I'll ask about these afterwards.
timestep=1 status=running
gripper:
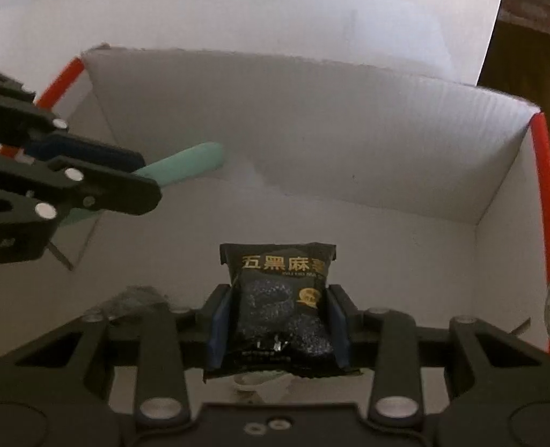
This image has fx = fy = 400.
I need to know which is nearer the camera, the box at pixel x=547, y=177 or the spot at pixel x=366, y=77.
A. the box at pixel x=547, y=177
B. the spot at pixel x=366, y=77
A. the box at pixel x=547, y=177
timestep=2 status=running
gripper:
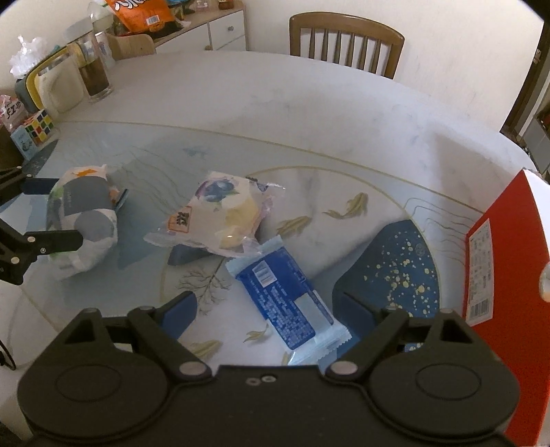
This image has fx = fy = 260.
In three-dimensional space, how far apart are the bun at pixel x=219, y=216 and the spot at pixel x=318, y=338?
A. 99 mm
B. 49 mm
A. 99 mm
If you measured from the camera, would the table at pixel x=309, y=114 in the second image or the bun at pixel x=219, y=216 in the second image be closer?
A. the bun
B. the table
A. the bun
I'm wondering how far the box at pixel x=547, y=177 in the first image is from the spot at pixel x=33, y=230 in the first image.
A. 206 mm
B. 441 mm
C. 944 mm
A. 206 mm
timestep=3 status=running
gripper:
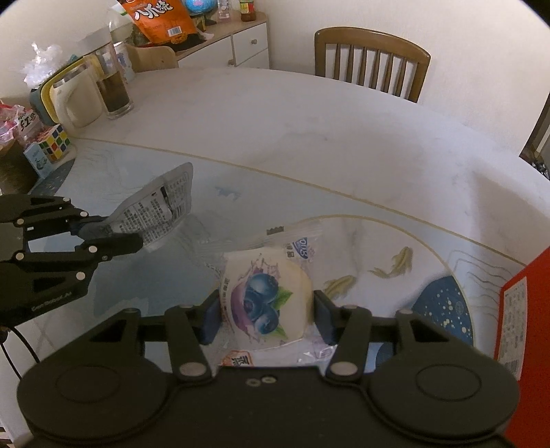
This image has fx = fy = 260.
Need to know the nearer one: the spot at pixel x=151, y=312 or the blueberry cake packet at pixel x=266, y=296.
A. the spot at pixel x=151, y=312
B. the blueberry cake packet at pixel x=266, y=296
B. the blueberry cake packet at pixel x=266, y=296
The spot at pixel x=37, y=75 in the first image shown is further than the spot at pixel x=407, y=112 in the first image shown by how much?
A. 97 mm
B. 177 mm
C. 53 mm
B. 177 mm
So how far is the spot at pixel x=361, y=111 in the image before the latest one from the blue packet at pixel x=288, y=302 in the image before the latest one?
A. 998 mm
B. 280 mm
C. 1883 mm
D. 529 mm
B. 280 mm
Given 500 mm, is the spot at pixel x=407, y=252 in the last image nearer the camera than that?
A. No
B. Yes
B. Yes
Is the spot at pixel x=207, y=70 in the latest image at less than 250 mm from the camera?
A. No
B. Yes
A. No
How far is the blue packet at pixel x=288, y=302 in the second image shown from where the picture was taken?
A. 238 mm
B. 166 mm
B. 166 mm
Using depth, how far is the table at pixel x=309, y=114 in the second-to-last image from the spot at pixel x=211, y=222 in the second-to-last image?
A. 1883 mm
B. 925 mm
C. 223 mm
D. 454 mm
C. 223 mm
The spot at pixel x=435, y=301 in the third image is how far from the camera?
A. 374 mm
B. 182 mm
B. 182 mm
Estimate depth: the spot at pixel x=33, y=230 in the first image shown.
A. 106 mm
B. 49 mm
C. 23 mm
A. 106 mm
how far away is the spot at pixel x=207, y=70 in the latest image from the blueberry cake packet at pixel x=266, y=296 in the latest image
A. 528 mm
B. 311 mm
A. 528 mm
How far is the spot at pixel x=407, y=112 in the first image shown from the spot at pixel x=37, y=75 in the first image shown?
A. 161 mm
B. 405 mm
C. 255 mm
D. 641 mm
B. 405 mm
